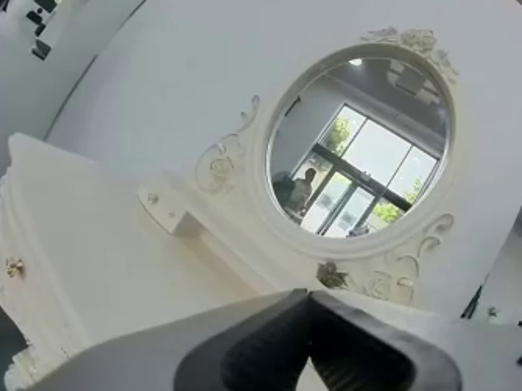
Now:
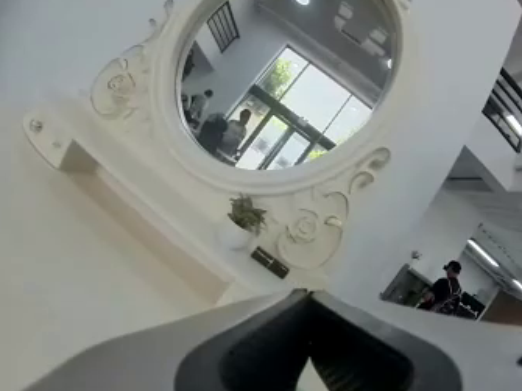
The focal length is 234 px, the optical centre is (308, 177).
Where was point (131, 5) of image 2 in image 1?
[222, 98]
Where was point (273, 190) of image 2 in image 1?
[352, 255]
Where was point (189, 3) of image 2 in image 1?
[272, 99]
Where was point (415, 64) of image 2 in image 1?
[468, 132]
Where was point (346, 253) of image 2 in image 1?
[418, 310]
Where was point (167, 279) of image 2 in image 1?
hidden
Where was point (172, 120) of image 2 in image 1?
[265, 197]
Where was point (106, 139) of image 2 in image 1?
[209, 210]
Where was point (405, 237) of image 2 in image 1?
[473, 293]
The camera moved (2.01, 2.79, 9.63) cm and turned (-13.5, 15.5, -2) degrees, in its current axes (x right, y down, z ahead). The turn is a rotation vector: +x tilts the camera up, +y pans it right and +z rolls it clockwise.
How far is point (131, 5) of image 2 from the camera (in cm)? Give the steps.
Match in image 1: (222, 98)
Lens distortion: too large to triangulate
Depth ≈ 42.0 cm
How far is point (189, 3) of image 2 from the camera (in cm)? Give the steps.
Match in image 1: (272, 99)
Lens distortion: too large to triangulate
Depth ≈ 42.8 cm
